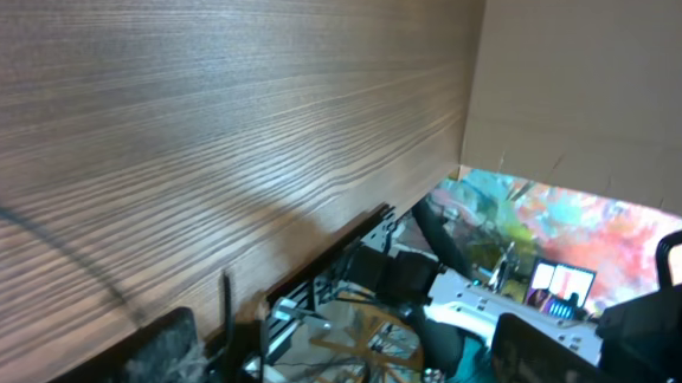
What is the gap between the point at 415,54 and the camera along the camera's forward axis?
63.2cm

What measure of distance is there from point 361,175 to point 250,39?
293 mm

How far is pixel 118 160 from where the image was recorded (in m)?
0.294

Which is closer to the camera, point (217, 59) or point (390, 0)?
point (217, 59)

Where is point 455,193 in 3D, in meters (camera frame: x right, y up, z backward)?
(0.787, -0.013, -2.624)

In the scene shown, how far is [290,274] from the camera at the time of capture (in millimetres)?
522

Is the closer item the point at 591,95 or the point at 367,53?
the point at 367,53

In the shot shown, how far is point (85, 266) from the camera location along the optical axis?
0.971ft

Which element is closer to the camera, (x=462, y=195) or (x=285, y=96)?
(x=285, y=96)

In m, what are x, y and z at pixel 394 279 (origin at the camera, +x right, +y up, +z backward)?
(0.075, -0.122, -0.530)

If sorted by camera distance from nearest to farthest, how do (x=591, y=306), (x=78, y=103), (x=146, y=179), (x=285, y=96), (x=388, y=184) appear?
1. (x=78, y=103)
2. (x=146, y=179)
3. (x=285, y=96)
4. (x=388, y=184)
5. (x=591, y=306)

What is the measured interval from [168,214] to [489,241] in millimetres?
2535

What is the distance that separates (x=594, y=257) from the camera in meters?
2.250

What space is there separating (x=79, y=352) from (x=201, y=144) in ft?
0.645

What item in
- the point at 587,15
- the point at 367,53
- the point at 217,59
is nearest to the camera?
the point at 217,59

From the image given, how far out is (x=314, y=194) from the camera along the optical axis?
512 mm

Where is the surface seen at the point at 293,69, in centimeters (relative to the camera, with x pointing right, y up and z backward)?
(-5.1, 13.2, -41.6)

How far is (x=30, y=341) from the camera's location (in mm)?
278

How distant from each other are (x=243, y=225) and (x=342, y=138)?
0.188 metres

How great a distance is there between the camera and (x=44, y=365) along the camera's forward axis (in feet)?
0.957

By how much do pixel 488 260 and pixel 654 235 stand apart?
902mm

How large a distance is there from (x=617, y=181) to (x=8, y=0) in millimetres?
998

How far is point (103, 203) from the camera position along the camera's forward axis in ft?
0.963
